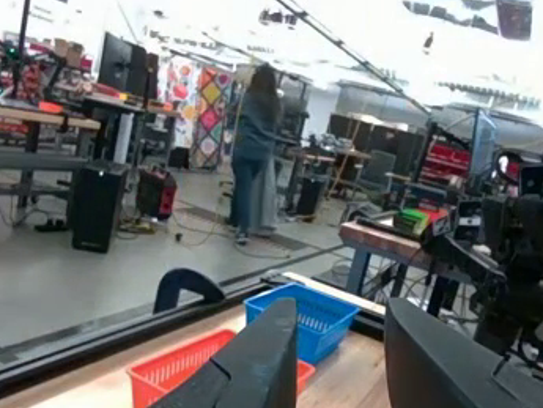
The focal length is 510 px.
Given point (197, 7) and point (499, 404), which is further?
point (197, 7)

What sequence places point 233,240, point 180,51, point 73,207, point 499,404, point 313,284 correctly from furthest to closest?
1. point 180,51
2. point 233,240
3. point 73,207
4. point 313,284
5. point 499,404

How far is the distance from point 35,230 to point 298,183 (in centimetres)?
267.8

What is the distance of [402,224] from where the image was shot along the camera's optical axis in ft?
6.888

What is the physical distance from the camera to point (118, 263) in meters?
3.562

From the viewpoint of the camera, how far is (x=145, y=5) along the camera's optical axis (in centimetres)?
513.9

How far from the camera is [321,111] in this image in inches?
217.06

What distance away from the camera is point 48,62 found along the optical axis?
12.521ft

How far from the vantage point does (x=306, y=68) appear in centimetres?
544.3

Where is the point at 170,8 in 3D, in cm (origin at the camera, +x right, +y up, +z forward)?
(-99.2, 193.2, 524.3)

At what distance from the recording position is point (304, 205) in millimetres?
5563

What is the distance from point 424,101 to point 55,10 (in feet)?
11.568

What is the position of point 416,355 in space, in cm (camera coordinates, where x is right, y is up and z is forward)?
(2.3, -2.4, 8.0)

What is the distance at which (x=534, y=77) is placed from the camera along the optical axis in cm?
473.9

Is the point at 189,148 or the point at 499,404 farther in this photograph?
the point at 189,148

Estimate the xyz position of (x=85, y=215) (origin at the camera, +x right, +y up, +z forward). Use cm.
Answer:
(-131.0, -8.3, 368.2)

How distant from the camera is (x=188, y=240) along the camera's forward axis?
14.962 ft

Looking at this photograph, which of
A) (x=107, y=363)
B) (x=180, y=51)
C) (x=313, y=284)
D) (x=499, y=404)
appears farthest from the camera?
(x=180, y=51)

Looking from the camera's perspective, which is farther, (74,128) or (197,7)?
(197,7)

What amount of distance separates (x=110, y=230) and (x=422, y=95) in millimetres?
3291

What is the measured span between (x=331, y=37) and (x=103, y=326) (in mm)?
3769

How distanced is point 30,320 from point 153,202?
248.9 cm

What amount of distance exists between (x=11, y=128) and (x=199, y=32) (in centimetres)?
230.4
